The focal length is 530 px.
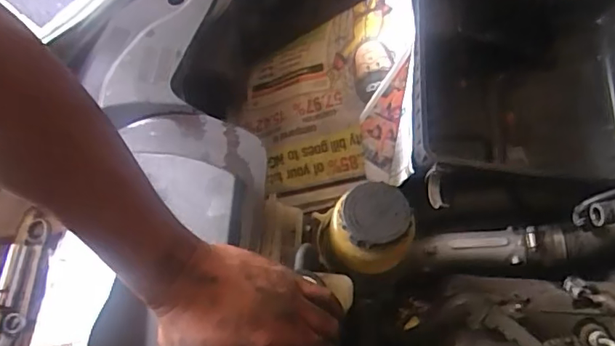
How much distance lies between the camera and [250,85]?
838 millimetres

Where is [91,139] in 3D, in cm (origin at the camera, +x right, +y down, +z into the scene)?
(-14.2, -2.2, 35.2)

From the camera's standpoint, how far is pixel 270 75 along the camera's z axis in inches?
32.06

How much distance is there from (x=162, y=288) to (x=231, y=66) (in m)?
0.391

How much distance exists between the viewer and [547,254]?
0.649 meters

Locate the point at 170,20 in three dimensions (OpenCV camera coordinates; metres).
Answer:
(-0.164, -0.182, 0.639)

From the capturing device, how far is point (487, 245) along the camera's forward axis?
26.16 inches

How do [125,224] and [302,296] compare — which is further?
[302,296]

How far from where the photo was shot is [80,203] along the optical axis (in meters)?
0.366

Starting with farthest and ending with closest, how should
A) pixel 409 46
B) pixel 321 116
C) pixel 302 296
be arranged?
1. pixel 321 116
2. pixel 409 46
3. pixel 302 296

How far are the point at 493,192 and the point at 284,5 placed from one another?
0.421m

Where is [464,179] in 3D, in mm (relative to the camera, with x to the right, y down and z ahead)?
(220, 10, 747)

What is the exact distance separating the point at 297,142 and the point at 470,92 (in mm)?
263

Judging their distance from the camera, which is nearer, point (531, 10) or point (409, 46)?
point (409, 46)

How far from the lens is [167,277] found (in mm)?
394

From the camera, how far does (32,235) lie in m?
0.563

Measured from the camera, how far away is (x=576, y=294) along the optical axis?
1.976ft

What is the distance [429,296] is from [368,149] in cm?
20.7

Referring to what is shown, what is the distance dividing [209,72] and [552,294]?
49.7 centimetres

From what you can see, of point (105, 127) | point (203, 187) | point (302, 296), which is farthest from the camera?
point (203, 187)

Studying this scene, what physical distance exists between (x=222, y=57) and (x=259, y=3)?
0.539 feet

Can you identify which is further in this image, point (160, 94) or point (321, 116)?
point (321, 116)

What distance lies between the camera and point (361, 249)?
0.499 meters
